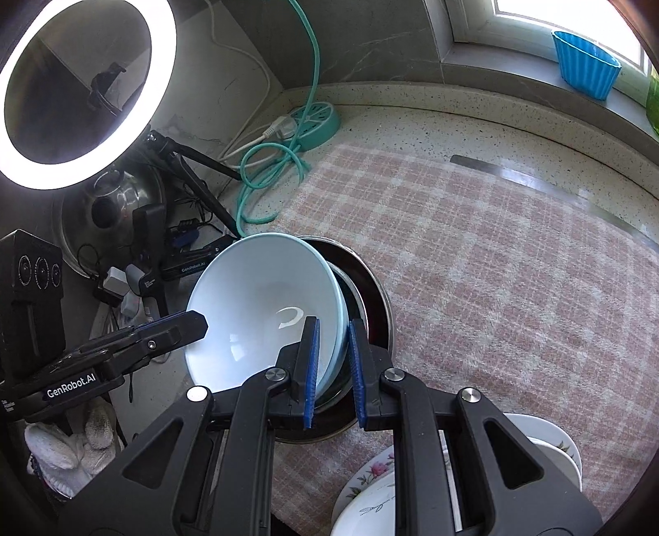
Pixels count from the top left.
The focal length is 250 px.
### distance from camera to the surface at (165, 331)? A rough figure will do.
5 inches from the camera.

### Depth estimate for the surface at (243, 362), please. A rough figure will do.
I'd estimate 6 inches.

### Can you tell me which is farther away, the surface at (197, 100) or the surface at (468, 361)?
I'd go with the surface at (197, 100).

